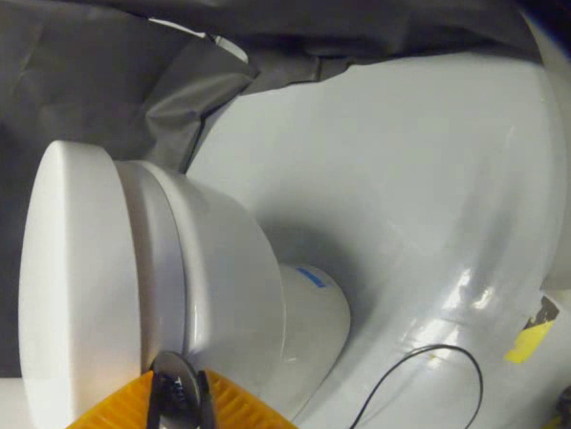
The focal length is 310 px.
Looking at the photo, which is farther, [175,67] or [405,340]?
[175,67]

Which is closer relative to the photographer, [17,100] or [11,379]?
[11,379]

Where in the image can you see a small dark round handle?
[178, 382]

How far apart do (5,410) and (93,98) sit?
0.80m

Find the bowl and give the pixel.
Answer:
(230,286)

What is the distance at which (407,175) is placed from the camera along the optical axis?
1.031ft

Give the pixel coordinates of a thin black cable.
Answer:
(481, 389)

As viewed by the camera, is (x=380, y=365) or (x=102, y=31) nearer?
(x=380, y=365)

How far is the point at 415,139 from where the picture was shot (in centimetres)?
31.5

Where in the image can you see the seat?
[156, 267]

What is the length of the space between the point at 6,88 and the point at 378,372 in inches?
35.05

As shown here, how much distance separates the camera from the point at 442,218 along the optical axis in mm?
278

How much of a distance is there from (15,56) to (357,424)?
3.094 feet

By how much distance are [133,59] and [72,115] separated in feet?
0.72

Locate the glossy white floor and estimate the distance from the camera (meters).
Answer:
[422,191], 0.300 meters

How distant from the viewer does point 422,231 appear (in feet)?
0.95

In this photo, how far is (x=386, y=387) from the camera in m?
0.24

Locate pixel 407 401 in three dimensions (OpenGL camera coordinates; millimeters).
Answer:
(138, -187, -223)

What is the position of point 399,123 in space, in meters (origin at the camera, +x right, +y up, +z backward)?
(0.143, 0.123, -0.332)

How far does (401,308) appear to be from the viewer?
27.7cm

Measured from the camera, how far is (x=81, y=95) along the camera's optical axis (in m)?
0.57

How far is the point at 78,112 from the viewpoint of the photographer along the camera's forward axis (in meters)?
0.59
